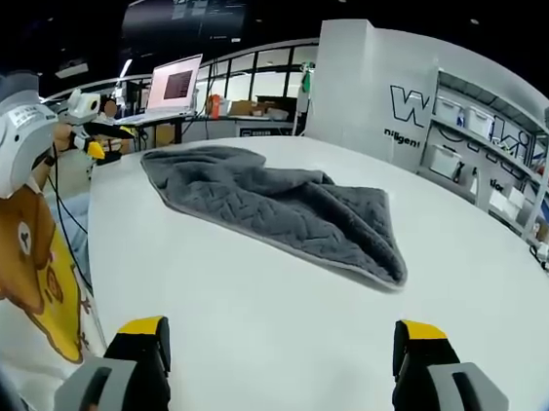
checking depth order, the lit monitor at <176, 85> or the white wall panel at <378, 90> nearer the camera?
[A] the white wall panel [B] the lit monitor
[B]
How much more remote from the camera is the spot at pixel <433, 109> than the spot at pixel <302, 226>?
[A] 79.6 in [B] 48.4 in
[B]
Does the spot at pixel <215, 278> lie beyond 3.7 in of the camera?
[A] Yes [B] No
[A]
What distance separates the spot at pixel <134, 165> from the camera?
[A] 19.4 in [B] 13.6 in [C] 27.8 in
[A]
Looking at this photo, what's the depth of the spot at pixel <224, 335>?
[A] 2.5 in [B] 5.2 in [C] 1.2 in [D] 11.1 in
[B]
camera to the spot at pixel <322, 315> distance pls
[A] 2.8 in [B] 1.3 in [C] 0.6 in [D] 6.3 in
[D]
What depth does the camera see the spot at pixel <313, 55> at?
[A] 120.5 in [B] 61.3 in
[A]
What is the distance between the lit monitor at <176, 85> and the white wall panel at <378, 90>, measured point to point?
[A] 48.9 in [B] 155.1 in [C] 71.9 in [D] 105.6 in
[D]
